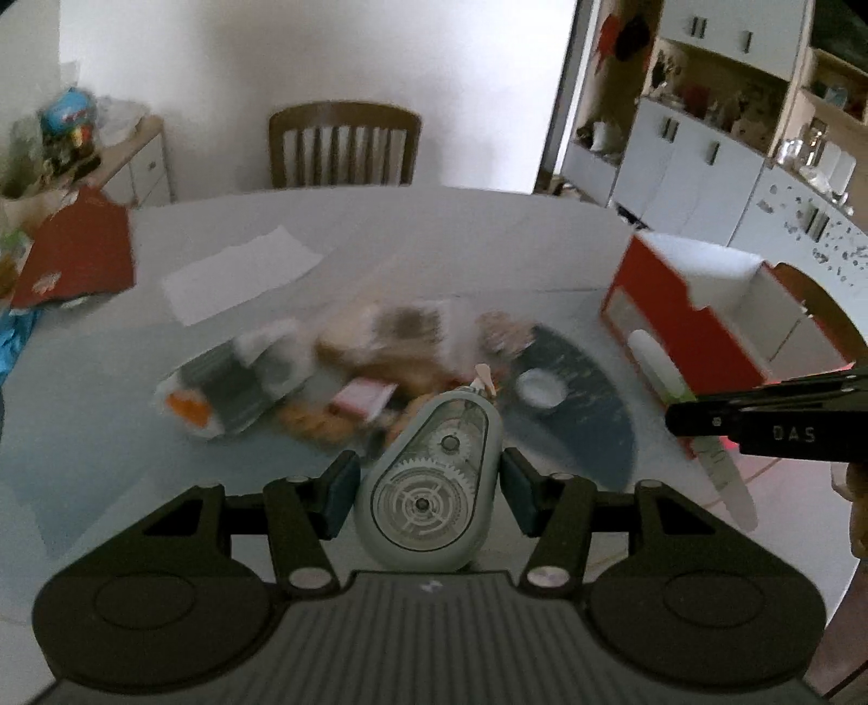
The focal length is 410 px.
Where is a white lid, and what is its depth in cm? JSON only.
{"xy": [540, 388], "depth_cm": 32.7}
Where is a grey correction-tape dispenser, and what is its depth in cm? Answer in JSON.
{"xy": [429, 483], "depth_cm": 14.3}
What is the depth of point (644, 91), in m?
1.933
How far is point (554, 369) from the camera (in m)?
0.366
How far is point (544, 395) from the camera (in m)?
0.322
